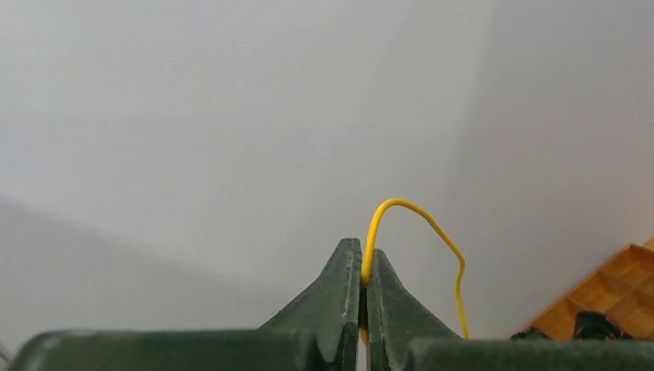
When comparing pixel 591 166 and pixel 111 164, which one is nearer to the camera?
pixel 111 164

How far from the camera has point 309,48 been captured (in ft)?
2.23

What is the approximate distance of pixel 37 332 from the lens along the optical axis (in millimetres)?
656

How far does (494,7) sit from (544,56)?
0.12 m

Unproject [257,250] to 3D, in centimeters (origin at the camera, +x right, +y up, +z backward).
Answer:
(-10.0, -9.5, -71.3)

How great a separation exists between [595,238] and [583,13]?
1.354 feet

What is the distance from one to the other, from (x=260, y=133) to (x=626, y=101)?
664mm

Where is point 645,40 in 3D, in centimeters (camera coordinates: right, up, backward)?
(57.5, 26.2, -82.0)

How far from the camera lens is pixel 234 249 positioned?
704 millimetres

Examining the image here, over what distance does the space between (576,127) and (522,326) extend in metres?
0.38

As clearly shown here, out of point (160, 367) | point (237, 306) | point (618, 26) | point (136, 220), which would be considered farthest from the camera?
point (618, 26)

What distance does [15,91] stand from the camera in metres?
0.60

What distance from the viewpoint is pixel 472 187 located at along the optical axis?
787 mm

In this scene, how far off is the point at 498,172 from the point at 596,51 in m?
0.27

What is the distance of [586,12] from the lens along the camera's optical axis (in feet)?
2.55

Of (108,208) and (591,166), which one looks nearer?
(108,208)

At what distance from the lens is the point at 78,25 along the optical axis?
60.3 centimetres

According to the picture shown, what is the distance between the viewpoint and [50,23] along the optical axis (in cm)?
59.6

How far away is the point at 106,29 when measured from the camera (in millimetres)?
612

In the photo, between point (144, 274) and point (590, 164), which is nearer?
point (144, 274)

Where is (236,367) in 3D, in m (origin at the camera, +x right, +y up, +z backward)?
(-0.006, -0.013, -0.033)

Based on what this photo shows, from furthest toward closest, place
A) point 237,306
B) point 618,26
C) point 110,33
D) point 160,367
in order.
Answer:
1. point 618,26
2. point 237,306
3. point 110,33
4. point 160,367

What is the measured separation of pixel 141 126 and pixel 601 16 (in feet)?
2.47
